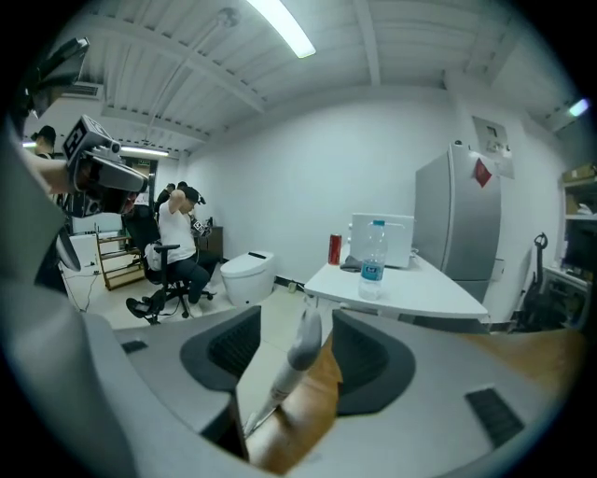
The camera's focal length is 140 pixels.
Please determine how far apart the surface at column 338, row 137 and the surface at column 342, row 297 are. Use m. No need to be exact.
1.71 meters.
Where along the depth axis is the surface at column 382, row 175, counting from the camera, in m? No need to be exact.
1.23 meters.
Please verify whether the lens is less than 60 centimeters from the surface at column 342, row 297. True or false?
True.
